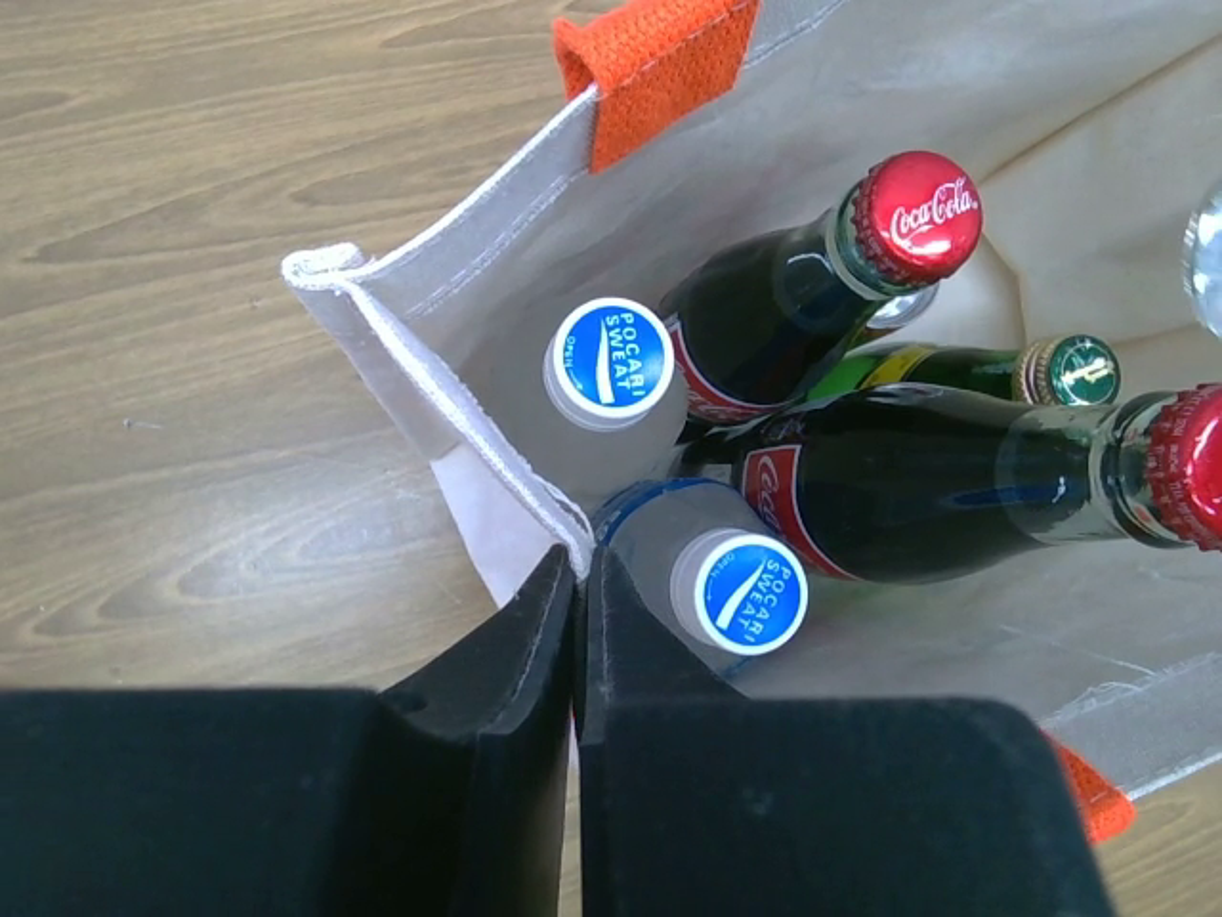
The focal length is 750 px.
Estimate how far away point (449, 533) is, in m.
0.372
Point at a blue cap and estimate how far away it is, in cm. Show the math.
Pixel: (608, 367)
Endpoints: (561, 411), (654, 318)
Apparent span = sqrt((654 - 561)^2 + (411 - 318)^2) = 132 px
Physical span ≈ 3.2 cm
Depth = focal length * physical span / apparent span = 750 * 3.2 / 132 = 18.2 cm
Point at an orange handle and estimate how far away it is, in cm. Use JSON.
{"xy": [659, 58], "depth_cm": 13.3}
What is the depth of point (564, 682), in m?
0.081
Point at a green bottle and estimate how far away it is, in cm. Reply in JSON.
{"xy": [1054, 371], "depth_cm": 22.4}
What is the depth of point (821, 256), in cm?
18.1
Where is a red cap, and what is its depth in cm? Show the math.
Pixel: (919, 218)
Endpoints: (888, 159), (946, 275)
Apparent span = sqrt((946 - 888)^2 + (275 - 159)^2) = 130 px
Physical span ≈ 2.7 cm
Depth = focal length * physical span / apparent span = 750 * 2.7 / 130 = 15.6 cm
